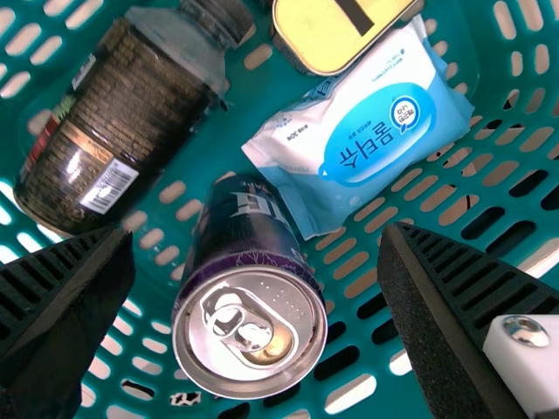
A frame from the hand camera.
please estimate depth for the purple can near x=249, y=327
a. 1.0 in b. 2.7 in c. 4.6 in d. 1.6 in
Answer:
c. 4.6 in
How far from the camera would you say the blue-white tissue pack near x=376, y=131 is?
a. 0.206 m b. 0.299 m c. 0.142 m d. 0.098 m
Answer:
a. 0.206 m
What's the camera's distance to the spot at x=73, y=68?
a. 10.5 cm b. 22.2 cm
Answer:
b. 22.2 cm
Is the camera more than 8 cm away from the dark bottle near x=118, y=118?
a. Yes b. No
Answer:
a. Yes
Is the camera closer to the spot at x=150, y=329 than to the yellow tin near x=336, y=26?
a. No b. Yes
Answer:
a. No
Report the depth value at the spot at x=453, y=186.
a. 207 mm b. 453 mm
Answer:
a. 207 mm
